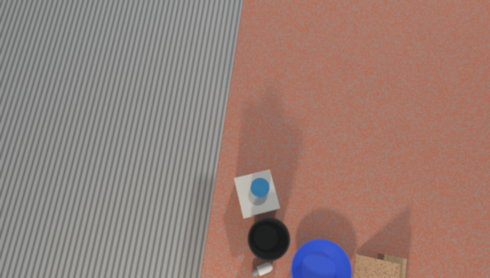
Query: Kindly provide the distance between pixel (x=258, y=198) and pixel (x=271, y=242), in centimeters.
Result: approximately 11.7 centimeters
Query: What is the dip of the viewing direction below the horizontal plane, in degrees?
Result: approximately 76°
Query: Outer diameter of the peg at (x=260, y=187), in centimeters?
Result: approximately 3.7 centimeters
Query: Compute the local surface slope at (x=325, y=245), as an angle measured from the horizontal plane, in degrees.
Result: approximately 51°
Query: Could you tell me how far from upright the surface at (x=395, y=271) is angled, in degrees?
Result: approximately 51°
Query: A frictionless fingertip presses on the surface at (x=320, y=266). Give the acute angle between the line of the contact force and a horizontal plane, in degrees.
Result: approximately 90°
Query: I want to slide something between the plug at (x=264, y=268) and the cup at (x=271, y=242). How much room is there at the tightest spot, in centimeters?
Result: approximately 2.1 centimeters
